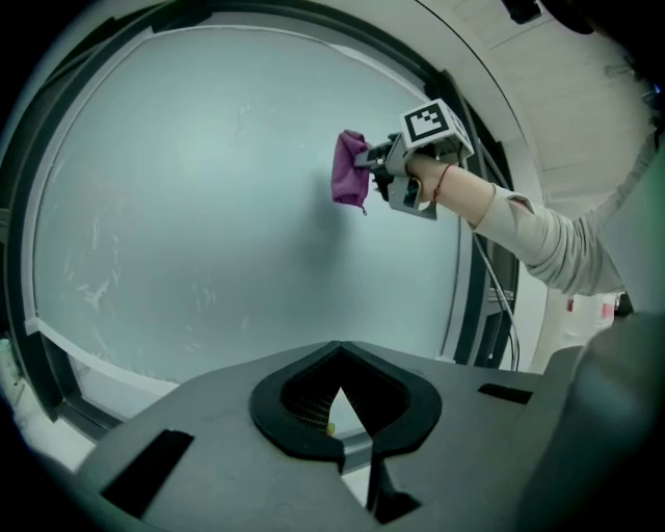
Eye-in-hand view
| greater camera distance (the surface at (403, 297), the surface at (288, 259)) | The surface at (403, 297). |
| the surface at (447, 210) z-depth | 19.9 inches. |
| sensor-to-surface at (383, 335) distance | 15.6 inches. |
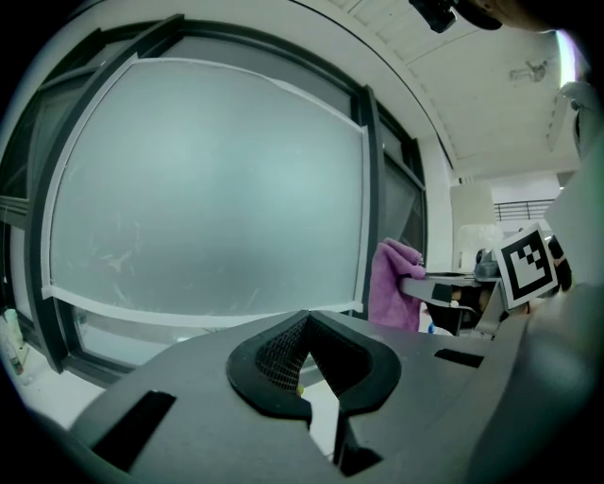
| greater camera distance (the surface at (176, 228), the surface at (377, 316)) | The surface at (176, 228). |
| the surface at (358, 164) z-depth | 32.2 inches. |
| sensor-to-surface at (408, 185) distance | 42.4 inches. |
